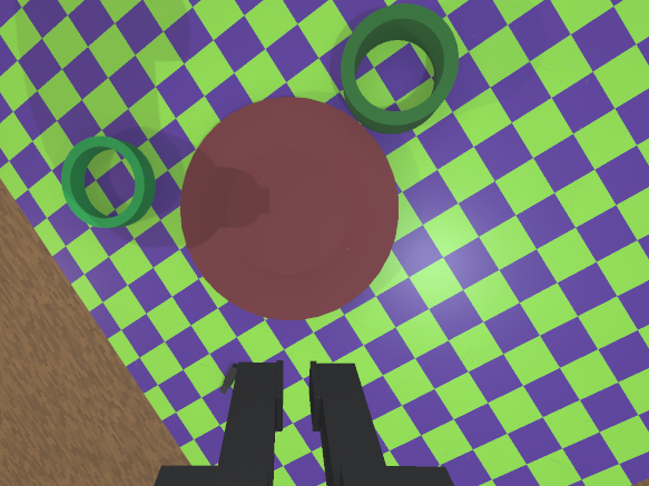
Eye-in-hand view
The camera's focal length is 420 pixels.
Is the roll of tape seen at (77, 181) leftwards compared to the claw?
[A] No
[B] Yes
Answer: B
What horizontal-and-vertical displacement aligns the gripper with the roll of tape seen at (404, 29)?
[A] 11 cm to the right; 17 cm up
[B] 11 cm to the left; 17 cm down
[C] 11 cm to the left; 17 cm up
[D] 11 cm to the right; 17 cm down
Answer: A
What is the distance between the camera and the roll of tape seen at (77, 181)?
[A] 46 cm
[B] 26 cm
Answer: A
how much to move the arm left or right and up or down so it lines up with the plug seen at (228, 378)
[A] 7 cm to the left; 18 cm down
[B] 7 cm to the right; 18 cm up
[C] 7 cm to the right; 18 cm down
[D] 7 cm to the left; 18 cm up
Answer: A
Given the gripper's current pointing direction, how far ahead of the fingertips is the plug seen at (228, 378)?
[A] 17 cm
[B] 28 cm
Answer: B
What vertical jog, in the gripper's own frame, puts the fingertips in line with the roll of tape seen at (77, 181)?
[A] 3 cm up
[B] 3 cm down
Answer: A
